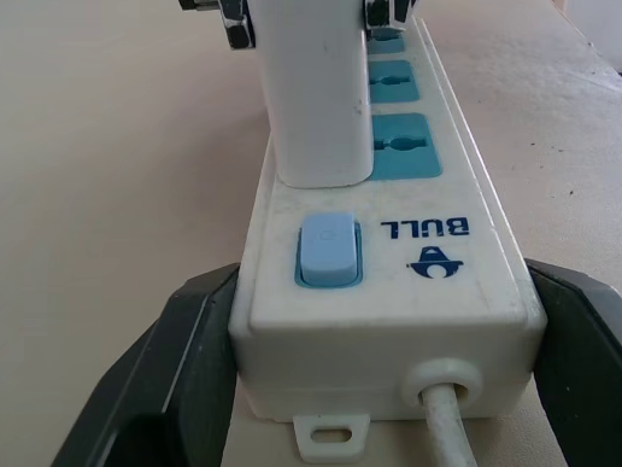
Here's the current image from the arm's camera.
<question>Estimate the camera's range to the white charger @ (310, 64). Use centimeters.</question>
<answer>9.5cm</answer>
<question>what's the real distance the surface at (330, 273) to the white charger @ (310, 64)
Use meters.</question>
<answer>0.042m</answer>
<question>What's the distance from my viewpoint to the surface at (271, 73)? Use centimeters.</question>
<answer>9.8cm</answer>
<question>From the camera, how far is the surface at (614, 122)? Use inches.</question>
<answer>7.2in</answer>
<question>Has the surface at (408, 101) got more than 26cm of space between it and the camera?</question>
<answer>No</answer>
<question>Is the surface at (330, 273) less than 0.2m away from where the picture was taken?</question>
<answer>Yes</answer>
